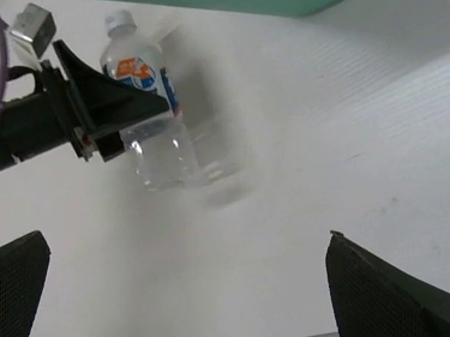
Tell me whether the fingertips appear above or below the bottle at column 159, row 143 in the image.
Below.
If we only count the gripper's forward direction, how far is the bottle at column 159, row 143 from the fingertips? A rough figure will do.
0.25 metres.
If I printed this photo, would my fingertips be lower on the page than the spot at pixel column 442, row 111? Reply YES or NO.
YES.
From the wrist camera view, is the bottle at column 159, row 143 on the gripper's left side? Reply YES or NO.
YES.
